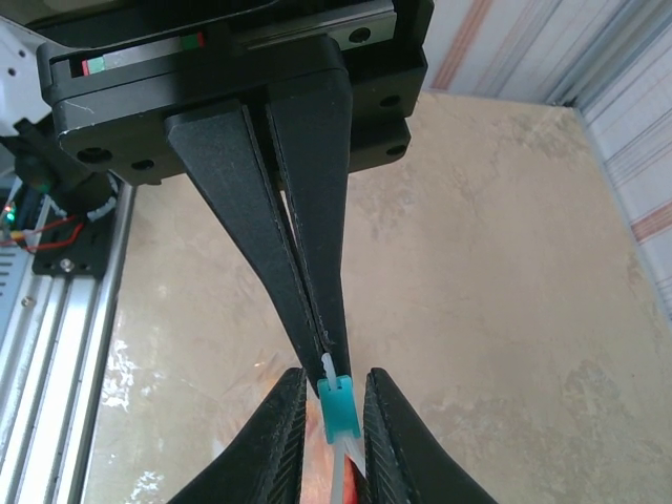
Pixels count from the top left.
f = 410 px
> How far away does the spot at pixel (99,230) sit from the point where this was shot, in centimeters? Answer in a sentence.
The camera sees the spot at pixel (99,230) at a depth of 46.4 centimeters.
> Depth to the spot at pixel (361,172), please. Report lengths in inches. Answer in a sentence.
The depth of the spot at pixel (361,172) is 22.9 inches.
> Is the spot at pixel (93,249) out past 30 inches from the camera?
no
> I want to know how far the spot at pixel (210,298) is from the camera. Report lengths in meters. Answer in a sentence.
The range from the camera to the spot at pixel (210,298) is 0.461 meters.
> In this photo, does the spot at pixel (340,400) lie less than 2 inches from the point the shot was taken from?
no
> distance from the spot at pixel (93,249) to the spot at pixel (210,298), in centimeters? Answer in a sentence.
In the real scene, the spot at pixel (93,249) and the spot at pixel (210,298) are separated by 13.9 centimeters, point to point.
